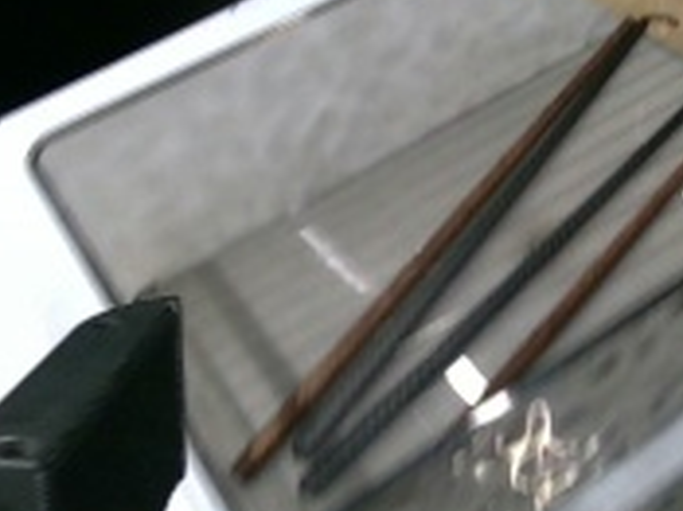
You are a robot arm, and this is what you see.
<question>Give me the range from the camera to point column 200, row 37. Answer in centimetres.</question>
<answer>41.1 centimetres</answer>
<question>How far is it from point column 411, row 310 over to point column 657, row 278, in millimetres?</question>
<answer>82 millimetres</answer>
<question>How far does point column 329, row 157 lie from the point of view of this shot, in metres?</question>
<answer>0.318 metres</answer>
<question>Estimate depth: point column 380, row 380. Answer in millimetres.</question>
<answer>269 millimetres</answer>
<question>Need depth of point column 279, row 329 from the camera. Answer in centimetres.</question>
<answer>29.0 centimetres</answer>
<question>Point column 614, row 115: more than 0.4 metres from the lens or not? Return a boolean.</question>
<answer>false</answer>
